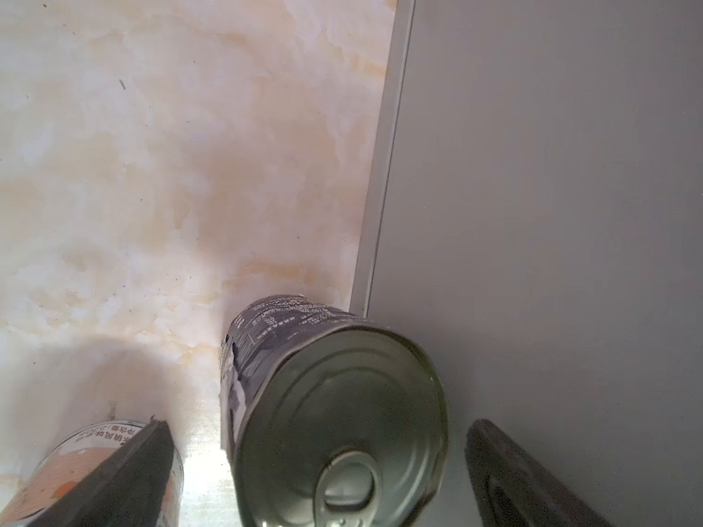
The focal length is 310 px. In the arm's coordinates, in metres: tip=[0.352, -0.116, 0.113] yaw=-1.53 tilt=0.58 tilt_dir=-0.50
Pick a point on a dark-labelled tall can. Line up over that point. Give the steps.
Dark-labelled tall can: at (334, 409)
Spot straight below the gripper: (311, 440)
Offset right in the picture ≈ 0.007 m
Offset up in the picture ≈ 0.008 m
Picture right, in the arm's axes = (cos(yaw), sin(yaw)) = (cos(-1.53), sin(-1.53)) = (0.041, -0.999)
Picture up, in the arm's axes = (-sin(yaw), cos(yaw)) = (0.999, 0.041)
Move = offset right × picture right + offset up × picture up = 0.007 × (0.041, -0.999) + 0.008 × (0.999, 0.041) = (0.008, -0.007) m
New position = tip + move = (0.352, -0.116) + (0.008, -0.007) = (0.360, -0.123) m
Distance to move = √(0.008² + (-0.007)²) = 0.011 m
Lined up before moving (within 0.02 m)? 0.011 < 0.02, so yes
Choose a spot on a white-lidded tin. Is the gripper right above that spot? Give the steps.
White-lidded tin: at (70, 461)
Spot straight below the gripper: (311, 440)
Offset right in the picture ≈ -0.085 m
Offset up in the picture ≈ -0.029 m
Picture right, in the arm's axes = (cos(yaw), sin(yaw)) = (cos(-1.53), sin(-1.53)) = (0.041, -0.999)
Picture up, in the arm's axes = (-sin(yaw), cos(yaw)) = (0.999, 0.041)
Move = offset right × picture right + offset up × picture up = -0.085 × (0.041, -0.999) + (-0.029) × (0.999, 0.041) = (-0.032, 0.084) m
New position = tip + move = (0.352, -0.116) + (-0.032, 0.084) = (0.320, -0.032) m
Distance to move = √((-0.032)² + 0.084²) = 0.090 m
Lined up (within 0.02 m)? 0.090 ≥ 0.02, so no
